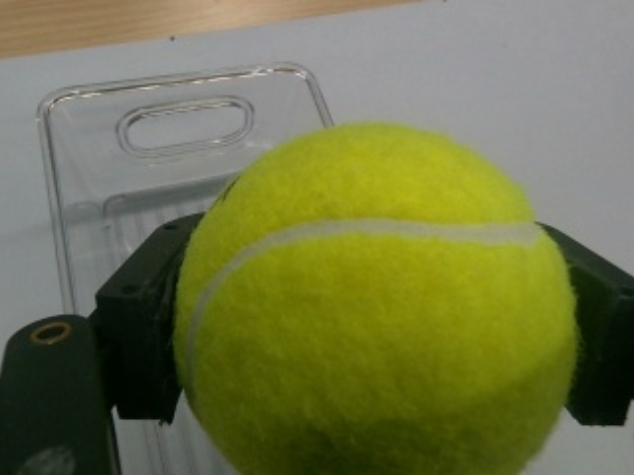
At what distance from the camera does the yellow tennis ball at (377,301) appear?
0.048 m
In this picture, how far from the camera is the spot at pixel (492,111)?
0.290 m
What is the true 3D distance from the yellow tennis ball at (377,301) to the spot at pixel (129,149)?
0.177 m
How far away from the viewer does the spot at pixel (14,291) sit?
0.196 m
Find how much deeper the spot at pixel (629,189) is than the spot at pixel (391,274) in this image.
0.237 m
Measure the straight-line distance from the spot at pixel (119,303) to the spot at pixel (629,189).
0.324 m
